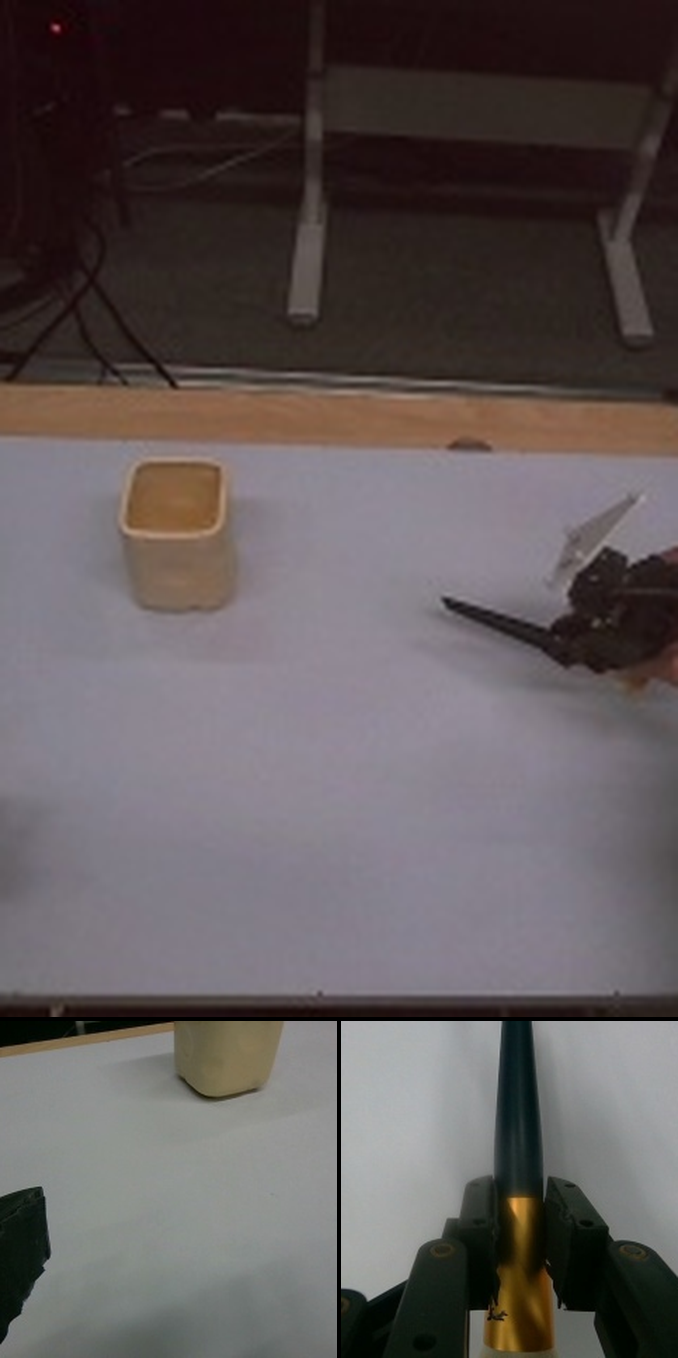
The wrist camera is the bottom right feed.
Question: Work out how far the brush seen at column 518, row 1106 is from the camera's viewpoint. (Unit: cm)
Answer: 9.2 centimetres

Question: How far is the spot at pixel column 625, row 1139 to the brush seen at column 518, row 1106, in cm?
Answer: 9.3 centimetres

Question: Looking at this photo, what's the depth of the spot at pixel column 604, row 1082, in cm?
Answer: 16.6 centimetres

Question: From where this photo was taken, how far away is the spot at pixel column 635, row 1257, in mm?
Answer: 70 millimetres

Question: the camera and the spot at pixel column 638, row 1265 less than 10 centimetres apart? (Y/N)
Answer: Y

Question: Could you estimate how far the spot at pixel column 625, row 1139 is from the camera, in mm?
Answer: 165 millimetres

